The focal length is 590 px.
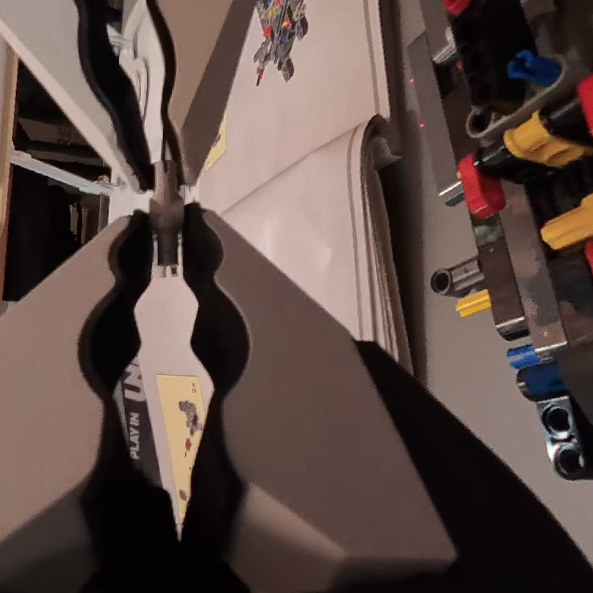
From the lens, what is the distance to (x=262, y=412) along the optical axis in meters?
0.084

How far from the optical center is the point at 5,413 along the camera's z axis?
2.99 inches

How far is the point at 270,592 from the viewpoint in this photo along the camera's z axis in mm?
73

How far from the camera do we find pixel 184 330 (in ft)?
0.984

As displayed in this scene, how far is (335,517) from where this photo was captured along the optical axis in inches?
2.83

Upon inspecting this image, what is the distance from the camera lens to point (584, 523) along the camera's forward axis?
0.479 ft

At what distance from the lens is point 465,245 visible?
0.591 feet

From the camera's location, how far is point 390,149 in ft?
0.664
